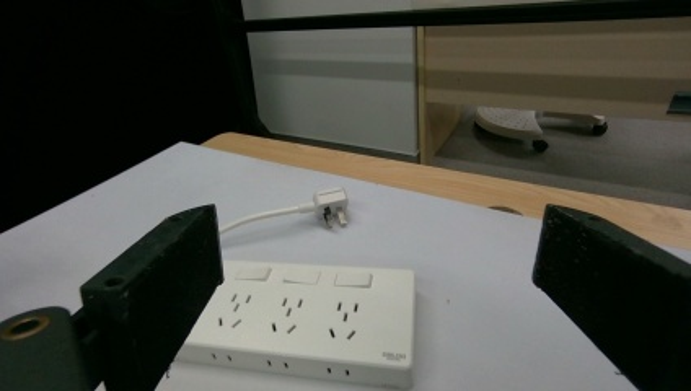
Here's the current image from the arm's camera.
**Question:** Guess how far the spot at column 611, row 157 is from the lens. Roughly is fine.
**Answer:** 153 cm or so.

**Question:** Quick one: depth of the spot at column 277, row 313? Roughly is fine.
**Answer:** Roughly 27 cm.

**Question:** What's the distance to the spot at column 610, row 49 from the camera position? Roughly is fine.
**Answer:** Close to 113 cm.

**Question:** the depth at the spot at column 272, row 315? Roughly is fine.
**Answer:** Roughly 26 cm.

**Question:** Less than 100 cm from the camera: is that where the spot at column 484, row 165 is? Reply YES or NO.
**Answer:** NO.

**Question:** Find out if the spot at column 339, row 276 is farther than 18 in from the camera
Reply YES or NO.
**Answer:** NO.

